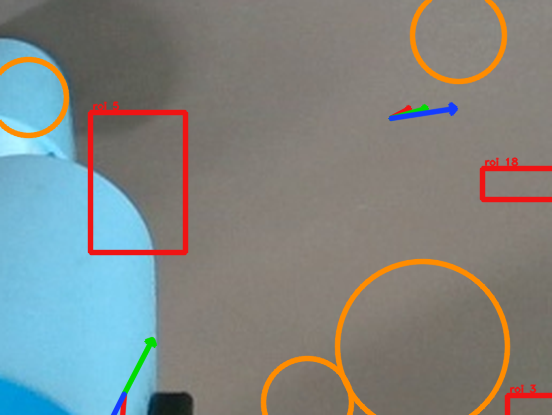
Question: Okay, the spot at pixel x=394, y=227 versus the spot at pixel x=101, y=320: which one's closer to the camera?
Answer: the spot at pixel x=101, y=320

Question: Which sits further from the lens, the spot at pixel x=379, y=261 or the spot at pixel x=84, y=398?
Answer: the spot at pixel x=379, y=261

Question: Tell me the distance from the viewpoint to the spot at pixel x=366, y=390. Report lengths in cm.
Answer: 54.9 cm

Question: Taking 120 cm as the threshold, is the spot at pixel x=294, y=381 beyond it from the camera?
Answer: nope

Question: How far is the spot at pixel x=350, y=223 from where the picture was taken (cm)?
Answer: 45.6 cm

